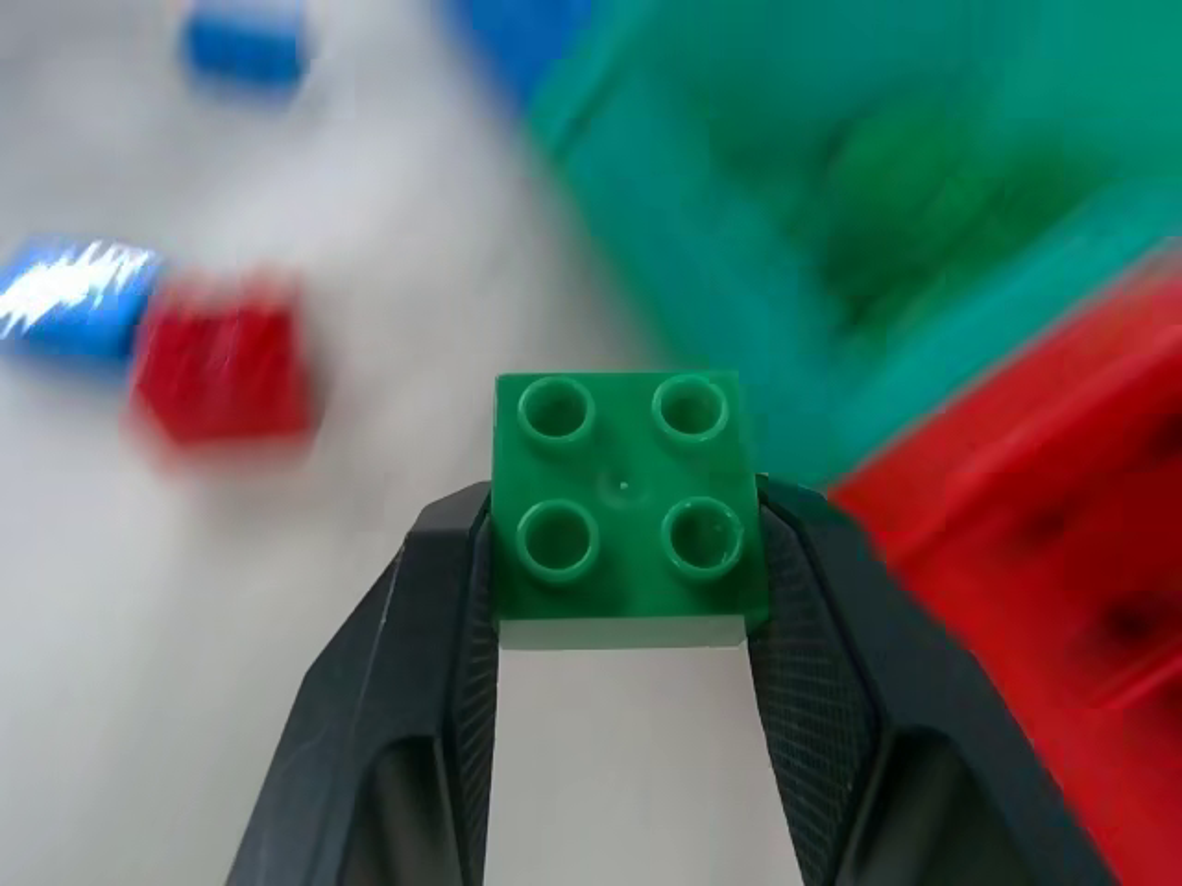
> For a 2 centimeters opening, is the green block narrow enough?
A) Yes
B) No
B
